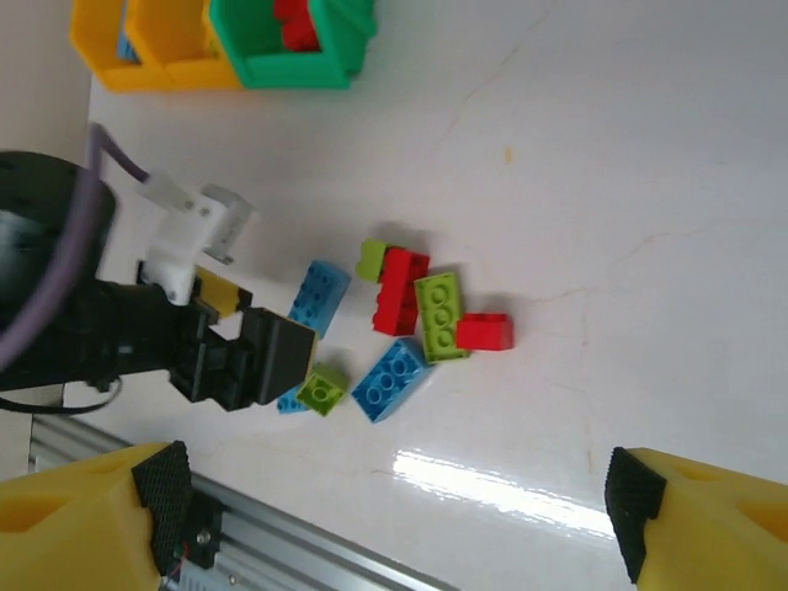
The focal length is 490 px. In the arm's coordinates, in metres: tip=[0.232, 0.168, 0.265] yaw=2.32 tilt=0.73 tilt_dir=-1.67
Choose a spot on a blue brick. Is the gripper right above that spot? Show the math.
Blue brick: at (403, 368)
Where the gripper would land: (595, 367)
Gap right in the picture ≈ -0.136 m
Gap up in the picture ≈ -0.006 m
Picture right, in the arm's axes = (cos(yaw), sin(yaw)) = (cos(2.32), sin(2.32)) = (-0.681, 0.732)
Picture up, in the arm's axes = (-sin(yaw), cos(yaw)) = (-0.732, -0.681)
Move = gap right × picture right + gap up × picture up = -0.136 × (-0.681, 0.732) + (-0.006) × (-0.732, -0.681) = (0.097, -0.095) m
Target = tip + move = (0.232, 0.168) + (0.097, -0.095) = (0.329, 0.073) m
Length of the move = √(0.097² + (-0.095)²) = 0.136 m
Lined up (within 0.02 m)? 0.136 ≥ 0.02, so no
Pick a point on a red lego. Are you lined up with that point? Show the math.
Red lego: at (480, 331)
Where the gripper would land: (595, 367)
Gap right in the picture ≈ -0.066 m
Gap up in the picture ≈ 0.023 m
Picture right, in the arm's axes = (cos(yaw), sin(yaw)) = (cos(2.32), sin(2.32)) = (-0.681, 0.732)
Picture up, in the arm's axes = (-sin(yaw), cos(yaw)) = (-0.732, -0.681)
Move = gap right × picture right + gap up × picture up = -0.066 × (-0.681, 0.732) + 0.023 × (-0.732, -0.681) = (0.028, -0.064) m
Target = tip + move = (0.232, 0.168) + (0.028, -0.064) = (0.260, 0.104) m
Length of the move = √(0.028² + (-0.064)²) = 0.070 m
Lined up (within 0.02 m)? 0.070 ≥ 0.02, so no
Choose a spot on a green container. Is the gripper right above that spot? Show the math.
Green container: at (248, 27)
Where the gripper would land: (595, 367)
Gap right in the picture ≈ -0.274 m
Gap up in the picture ≈ 0.290 m
Picture right, in the arm's axes = (cos(yaw), sin(yaw)) = (cos(2.32), sin(2.32)) = (-0.681, 0.732)
Picture up, in the arm's axes = (-sin(yaw), cos(yaw)) = (-0.732, -0.681)
Move = gap right × picture right + gap up × picture up = -0.274 × (-0.681, 0.732) + 0.290 × (-0.732, -0.681) = (-0.026, -0.398) m
Target = tip + move = (0.232, 0.168) + (-0.026, -0.398) = (0.206, -0.230) m
Length of the move = √((-0.026)² + (-0.398)²) = 0.399 m
Lined up (within 0.02 m)? 0.399 ≥ 0.02, so no
